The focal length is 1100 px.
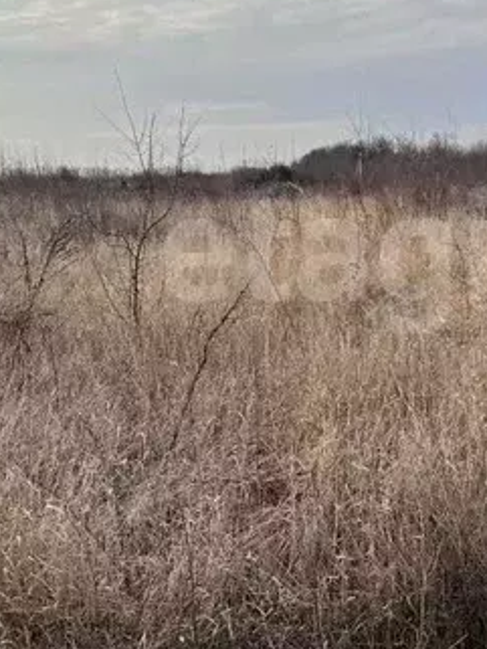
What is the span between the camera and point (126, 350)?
5.78 meters

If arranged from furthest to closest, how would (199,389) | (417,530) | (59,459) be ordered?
(199,389) > (59,459) > (417,530)

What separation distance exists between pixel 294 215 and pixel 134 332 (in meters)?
6.43

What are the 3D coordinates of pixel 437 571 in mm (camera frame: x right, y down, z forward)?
(551, 698, 3131)

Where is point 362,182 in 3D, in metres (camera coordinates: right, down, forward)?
(1.68, -1.99, 15.34)

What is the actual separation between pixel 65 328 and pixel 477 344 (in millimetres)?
2397

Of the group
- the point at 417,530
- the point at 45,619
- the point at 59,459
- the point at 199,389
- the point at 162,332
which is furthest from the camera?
the point at 162,332

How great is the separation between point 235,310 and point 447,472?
10.9 ft

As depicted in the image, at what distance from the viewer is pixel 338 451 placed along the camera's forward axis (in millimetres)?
4011

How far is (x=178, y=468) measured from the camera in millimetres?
3911

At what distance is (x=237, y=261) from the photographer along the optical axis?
9.13 m

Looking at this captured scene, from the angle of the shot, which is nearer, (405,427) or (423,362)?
(405,427)

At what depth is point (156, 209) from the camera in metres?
14.3

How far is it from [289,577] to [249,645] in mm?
289

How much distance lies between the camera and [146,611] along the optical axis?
2.80 m

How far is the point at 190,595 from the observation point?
2.89 metres

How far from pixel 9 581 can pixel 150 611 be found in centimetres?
38

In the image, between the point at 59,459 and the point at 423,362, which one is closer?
the point at 59,459

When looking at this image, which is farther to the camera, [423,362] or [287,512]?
[423,362]

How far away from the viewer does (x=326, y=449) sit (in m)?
4.03

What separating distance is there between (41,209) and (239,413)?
1034 centimetres

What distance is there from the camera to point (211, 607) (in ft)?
9.42

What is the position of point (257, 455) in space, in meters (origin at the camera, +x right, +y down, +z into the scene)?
(0.06, 0.51, 4.35)
